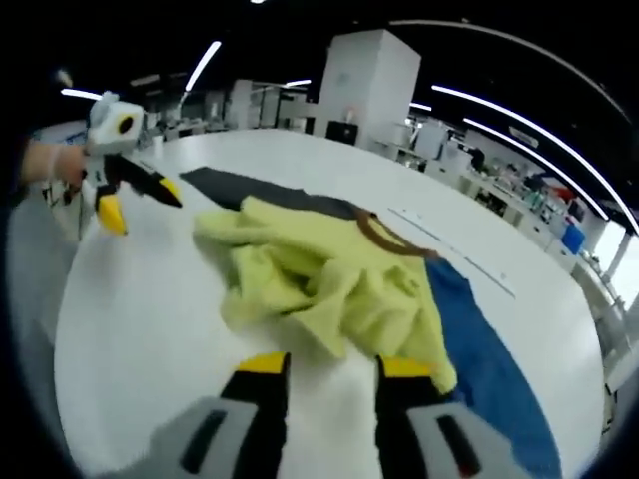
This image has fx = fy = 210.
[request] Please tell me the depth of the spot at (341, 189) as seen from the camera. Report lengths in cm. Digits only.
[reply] 44.1
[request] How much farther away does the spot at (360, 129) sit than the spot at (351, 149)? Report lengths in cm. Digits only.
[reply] 134.5
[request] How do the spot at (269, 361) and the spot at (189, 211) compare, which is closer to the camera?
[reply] spot at (269, 361)
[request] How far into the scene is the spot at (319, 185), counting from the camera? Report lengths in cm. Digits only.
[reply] 43.8
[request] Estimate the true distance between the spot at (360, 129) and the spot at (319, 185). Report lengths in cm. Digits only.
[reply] 243.1
